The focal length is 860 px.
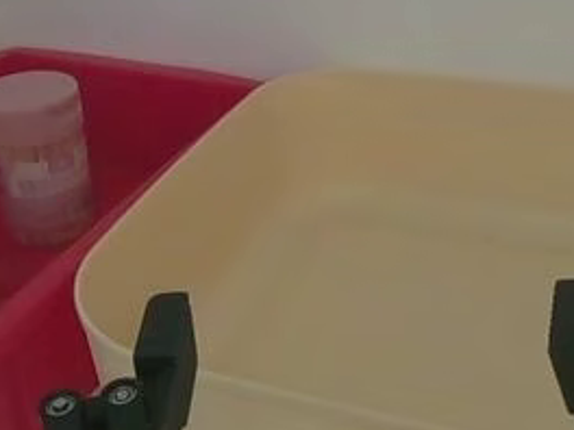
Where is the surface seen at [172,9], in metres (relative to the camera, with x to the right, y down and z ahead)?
(-0.066, -0.119, 0.490)

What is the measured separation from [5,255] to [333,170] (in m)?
0.178

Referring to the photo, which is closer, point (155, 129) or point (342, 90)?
point (342, 90)

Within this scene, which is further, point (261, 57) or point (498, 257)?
point (261, 57)

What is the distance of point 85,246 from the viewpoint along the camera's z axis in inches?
12.99

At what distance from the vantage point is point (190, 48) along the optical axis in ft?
1.639

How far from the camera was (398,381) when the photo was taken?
37.1 cm

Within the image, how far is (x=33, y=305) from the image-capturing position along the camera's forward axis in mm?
306

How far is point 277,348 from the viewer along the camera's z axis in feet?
1.278

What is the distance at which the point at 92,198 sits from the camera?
462 mm

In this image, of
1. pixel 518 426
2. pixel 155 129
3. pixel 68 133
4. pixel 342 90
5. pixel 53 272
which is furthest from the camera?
pixel 155 129

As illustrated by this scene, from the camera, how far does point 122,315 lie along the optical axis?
32.0 cm

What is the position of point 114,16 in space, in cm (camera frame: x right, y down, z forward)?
(-10.2, -11.9, 50.5)

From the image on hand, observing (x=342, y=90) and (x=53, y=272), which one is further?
(x=342, y=90)

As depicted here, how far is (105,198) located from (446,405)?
0.747ft

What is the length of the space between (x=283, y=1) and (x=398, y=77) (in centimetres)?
7.7

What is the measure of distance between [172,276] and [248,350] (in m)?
0.051

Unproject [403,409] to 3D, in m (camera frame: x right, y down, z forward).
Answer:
(0.048, 0.079, 0.358)

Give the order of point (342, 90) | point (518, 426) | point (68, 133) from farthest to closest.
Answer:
point (342, 90) → point (68, 133) → point (518, 426)

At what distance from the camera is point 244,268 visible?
42.5 cm

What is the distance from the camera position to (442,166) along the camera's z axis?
0.468 meters

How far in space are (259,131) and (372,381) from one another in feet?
0.456
